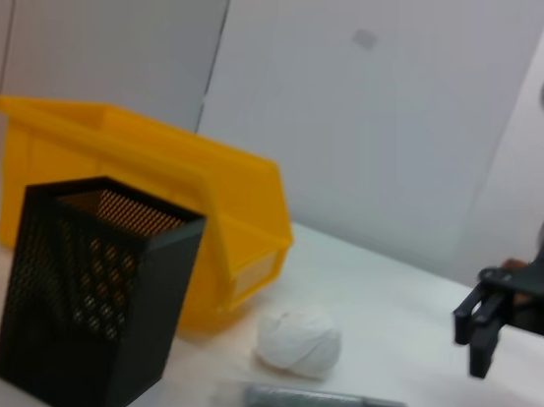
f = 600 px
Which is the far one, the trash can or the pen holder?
trash can

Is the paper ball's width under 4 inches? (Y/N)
Y

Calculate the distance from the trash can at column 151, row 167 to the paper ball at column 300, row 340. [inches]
6.1

